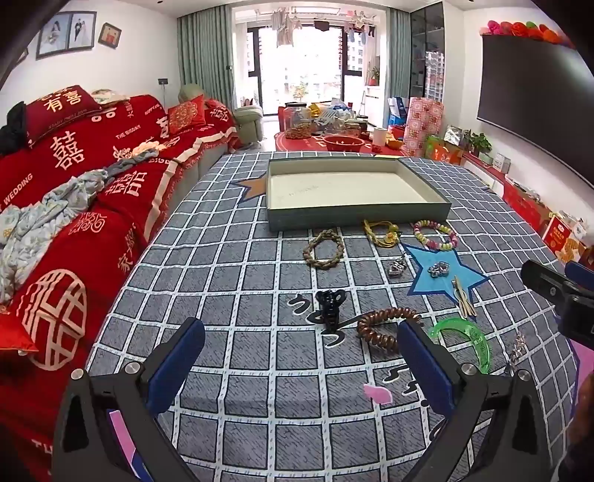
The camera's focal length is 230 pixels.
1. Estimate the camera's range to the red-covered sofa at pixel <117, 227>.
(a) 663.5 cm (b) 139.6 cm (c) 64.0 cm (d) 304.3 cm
(c) 64.0 cm
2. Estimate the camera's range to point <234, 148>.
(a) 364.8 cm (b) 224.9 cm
(b) 224.9 cm
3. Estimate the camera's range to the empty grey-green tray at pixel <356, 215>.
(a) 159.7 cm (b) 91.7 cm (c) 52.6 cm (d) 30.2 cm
(d) 30.2 cm
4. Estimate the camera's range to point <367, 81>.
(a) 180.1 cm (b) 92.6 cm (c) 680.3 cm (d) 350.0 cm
(d) 350.0 cm
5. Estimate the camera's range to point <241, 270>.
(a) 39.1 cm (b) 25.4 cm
(b) 25.4 cm
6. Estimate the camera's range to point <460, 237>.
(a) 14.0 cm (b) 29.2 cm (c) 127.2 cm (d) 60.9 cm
(b) 29.2 cm
